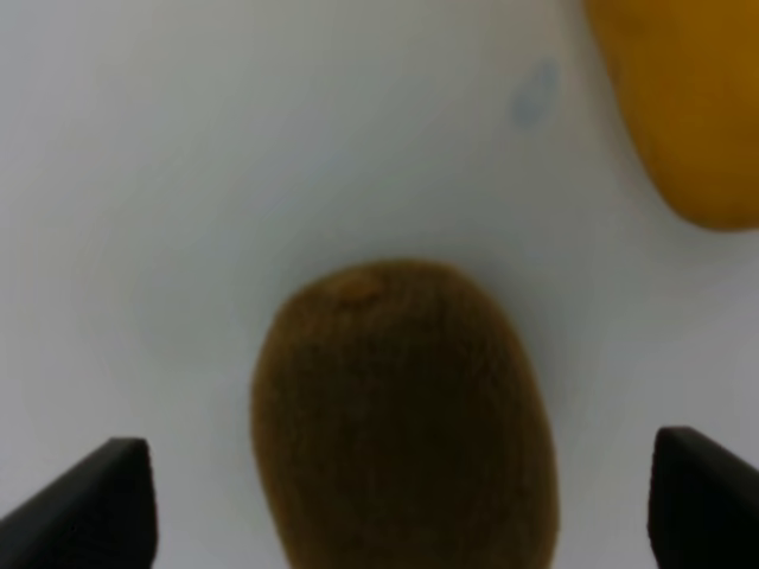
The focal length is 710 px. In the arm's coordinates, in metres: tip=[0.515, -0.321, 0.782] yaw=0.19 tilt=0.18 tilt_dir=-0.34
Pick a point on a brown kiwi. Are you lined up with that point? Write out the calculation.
Brown kiwi: pixel (415, 352)
Where the gripper would land: (379, 370)
Offset right in the picture ≈ 0.007 m
Offset up in the picture ≈ 0.002 m
Picture right, in the arm's axes = (cos(yaw), sin(yaw)) = (cos(0.19), sin(0.19)) = (0.982, 0.189)
Picture up, in the arm's axes = (-sin(yaw), cos(yaw)) = (-0.189, 0.982)
Move = offset right × picture right + offset up × picture up = 0.007 × (0.982, 0.189) + 0.002 × (-0.189, 0.982) = (0.006, 0.003) m
Goal = tip + move = (0.515, -0.321) + (0.006, 0.003) = (0.521, -0.318) m
Length of the move = √(0.006² + 0.003²) = 0.007 m
Lined up (within 0.02 m)? 0.007 < 0.02, so yes
